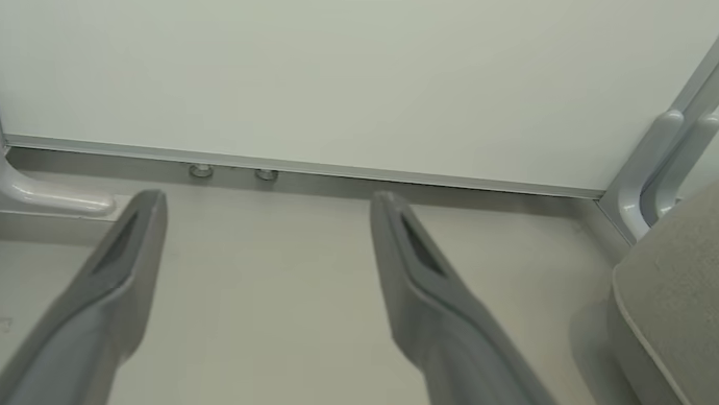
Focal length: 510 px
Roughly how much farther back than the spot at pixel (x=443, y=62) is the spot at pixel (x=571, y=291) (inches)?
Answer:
5.3 inches.
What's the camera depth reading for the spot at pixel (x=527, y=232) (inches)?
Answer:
36.1 inches.
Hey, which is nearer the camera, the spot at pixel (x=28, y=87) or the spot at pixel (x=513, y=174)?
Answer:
The spot at pixel (x=28, y=87).
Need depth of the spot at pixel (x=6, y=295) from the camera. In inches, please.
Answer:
21.2 inches.
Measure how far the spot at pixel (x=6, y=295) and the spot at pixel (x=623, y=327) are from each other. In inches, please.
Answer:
28.7 inches.
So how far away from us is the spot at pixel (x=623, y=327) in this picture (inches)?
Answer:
25.8 inches.
